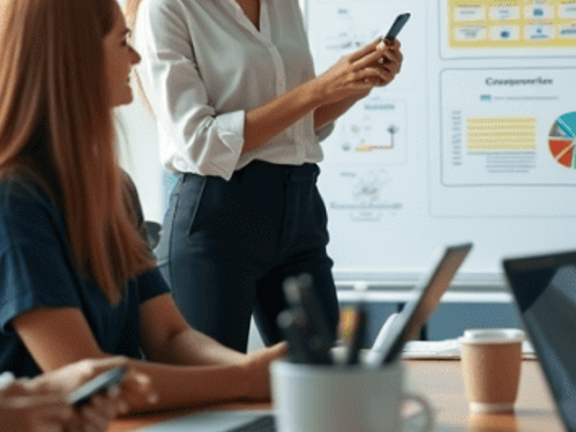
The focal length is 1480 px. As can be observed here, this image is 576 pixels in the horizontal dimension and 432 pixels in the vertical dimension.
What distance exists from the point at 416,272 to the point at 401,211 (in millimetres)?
189

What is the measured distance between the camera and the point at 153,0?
10.1ft

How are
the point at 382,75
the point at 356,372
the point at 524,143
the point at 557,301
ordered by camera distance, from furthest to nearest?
the point at 524,143 > the point at 382,75 > the point at 557,301 > the point at 356,372

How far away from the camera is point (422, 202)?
14.8 ft

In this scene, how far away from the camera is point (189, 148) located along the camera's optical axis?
120 inches

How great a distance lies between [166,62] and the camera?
3068 mm

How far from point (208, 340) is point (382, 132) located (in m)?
2.42

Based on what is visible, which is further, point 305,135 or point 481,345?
point 305,135

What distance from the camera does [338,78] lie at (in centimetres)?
298

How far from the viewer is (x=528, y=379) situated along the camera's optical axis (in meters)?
2.00

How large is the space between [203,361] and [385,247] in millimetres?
2467

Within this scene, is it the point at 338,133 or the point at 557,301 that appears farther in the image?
the point at 338,133

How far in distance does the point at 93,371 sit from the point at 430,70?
292cm

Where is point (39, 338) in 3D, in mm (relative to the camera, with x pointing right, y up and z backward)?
(-306, -151, -1897)

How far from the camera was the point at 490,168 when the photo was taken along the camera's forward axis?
14.7 ft

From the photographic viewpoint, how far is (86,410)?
59.7 inches

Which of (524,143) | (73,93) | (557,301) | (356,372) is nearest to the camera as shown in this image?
(356,372)

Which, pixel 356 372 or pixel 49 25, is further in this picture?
pixel 49 25

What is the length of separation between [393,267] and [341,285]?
17cm

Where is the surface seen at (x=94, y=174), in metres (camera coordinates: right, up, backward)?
(-0.26, 0.06, -2.03)

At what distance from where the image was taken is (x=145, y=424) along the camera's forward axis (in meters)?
1.71

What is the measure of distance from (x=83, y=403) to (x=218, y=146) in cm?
153

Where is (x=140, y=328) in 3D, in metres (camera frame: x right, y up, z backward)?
(-0.22, -0.17, -2.26)
